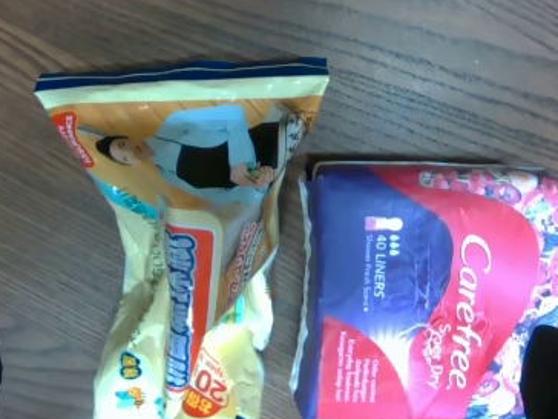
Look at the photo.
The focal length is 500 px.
Tracing a straight line with your finger from the snack packet @ (183,269) toward the purple pack @ (434,290), do you move right or left?
(1) right (2) left
(1)
Is the snack packet @ (183,269) more or less of a hazard to an arm working on the left side of the view than to one on the right?
(1) less (2) more
(2)
Which of the gripper's sides, right or left, faces away from the purple pack @ (434,290) from the wrist camera's view?
(1) right (2) left
(2)
